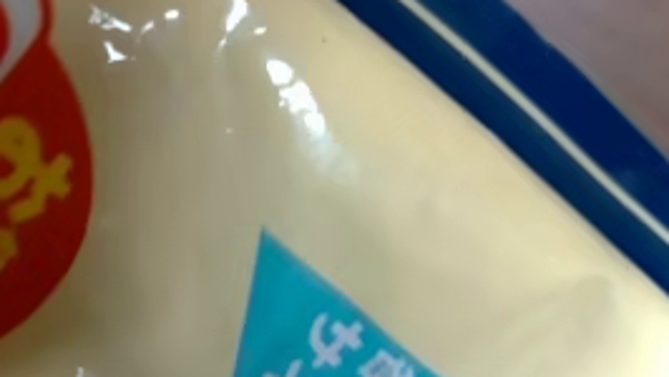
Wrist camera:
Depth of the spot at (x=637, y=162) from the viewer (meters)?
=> 0.102 m
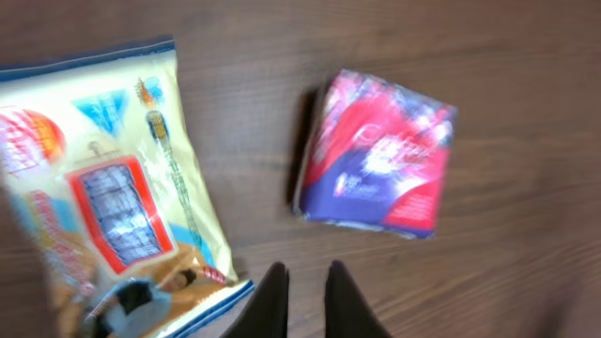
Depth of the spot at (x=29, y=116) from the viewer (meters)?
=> 0.188 m
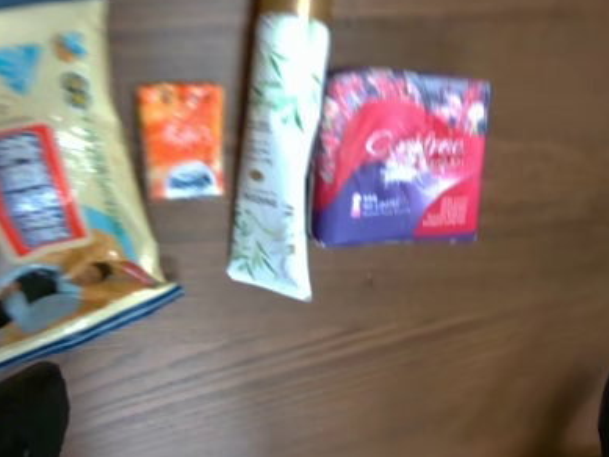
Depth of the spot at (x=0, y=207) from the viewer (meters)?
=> 0.298 m
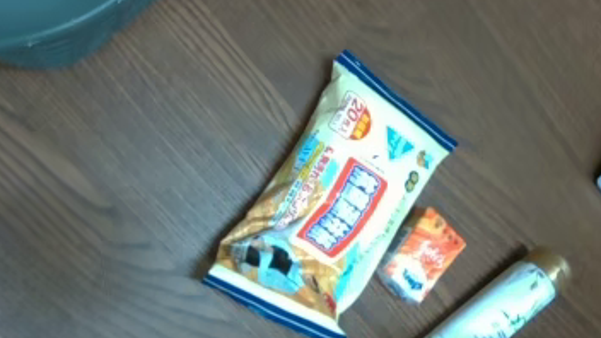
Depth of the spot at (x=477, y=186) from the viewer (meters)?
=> 0.543 m
